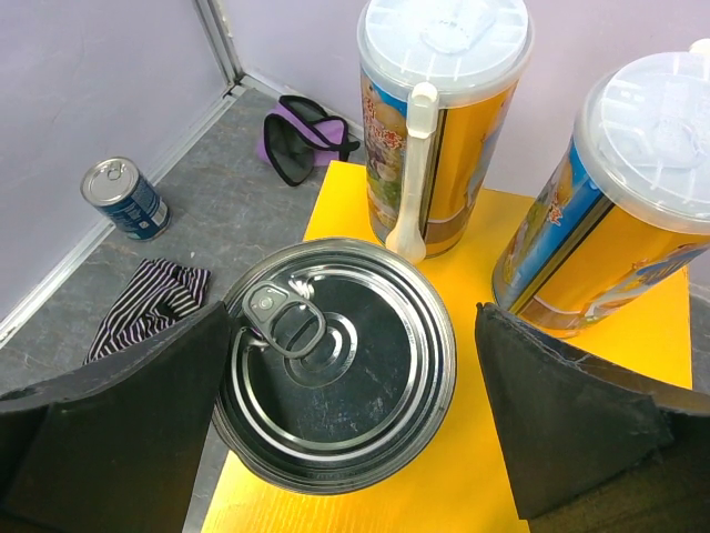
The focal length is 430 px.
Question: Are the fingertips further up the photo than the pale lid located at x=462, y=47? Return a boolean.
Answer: False.

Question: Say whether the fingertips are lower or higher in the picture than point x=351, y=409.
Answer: In the picture, the fingertips appear higher than point x=351, y=409.

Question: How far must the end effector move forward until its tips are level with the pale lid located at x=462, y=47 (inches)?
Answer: The forward distance from the fingertips along the gripper's axis to the pale lid located at x=462, y=47 is 3.0 in.

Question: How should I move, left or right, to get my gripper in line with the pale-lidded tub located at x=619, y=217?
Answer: For alignment with the pale-lidded tub located at x=619, y=217, the direction of travel is right.

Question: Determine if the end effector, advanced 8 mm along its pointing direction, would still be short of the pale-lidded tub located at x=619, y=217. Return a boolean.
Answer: true

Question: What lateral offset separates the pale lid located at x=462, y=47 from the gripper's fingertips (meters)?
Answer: The TCP must translate sideways to align with the pale lid located at x=462, y=47, by 0.040 m right.

